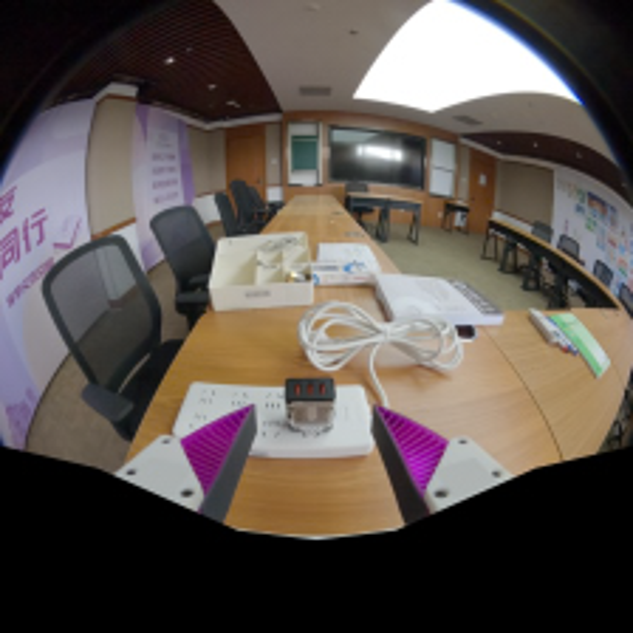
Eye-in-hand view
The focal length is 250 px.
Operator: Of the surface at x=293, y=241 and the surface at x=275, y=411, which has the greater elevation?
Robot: The surface at x=293, y=241.
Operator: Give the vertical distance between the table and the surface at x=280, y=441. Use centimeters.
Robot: Roughly 3 centimeters.
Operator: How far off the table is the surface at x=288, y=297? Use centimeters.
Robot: Roughly 2 centimeters.
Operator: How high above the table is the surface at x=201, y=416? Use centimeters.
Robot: Roughly 3 centimeters.
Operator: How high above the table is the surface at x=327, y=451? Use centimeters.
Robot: Roughly 2 centimeters.
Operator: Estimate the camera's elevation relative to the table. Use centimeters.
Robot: Roughly 25 centimeters.
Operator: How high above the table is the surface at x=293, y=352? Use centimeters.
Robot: Roughly 0 centimeters.
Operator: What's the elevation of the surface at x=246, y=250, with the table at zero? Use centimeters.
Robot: Roughly 8 centimeters.
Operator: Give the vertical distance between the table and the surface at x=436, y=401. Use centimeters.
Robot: Roughly 0 centimeters.
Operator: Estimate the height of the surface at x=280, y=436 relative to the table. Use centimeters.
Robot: Roughly 3 centimeters.
